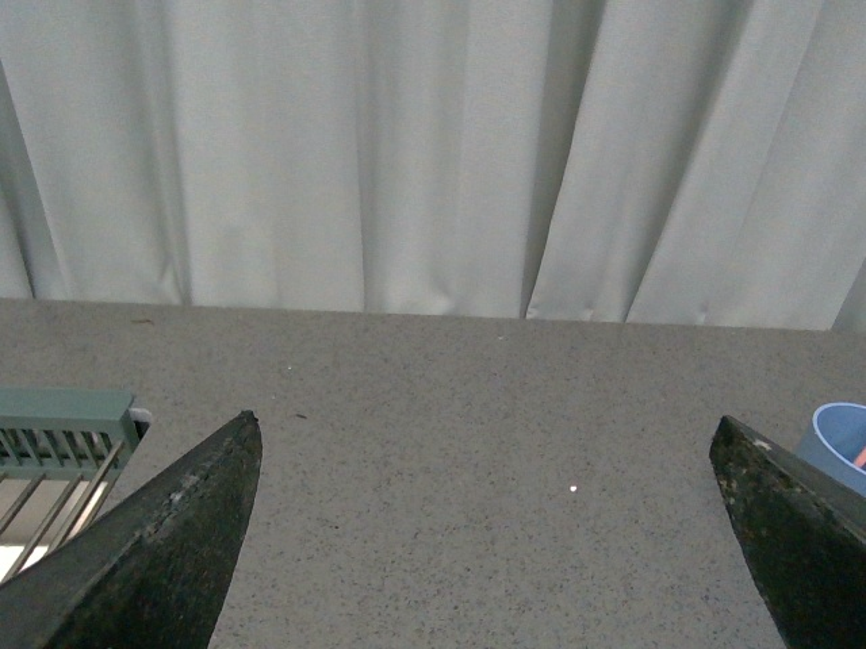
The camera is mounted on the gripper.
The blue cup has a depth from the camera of 35.6 centimeters.
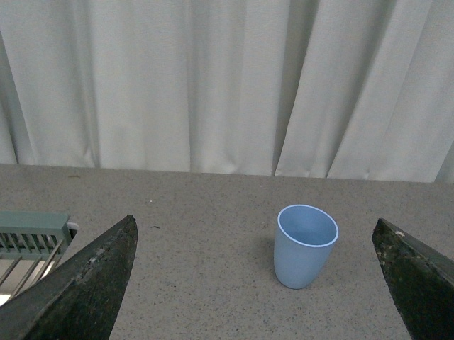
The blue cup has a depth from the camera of 41.6 centimeters.
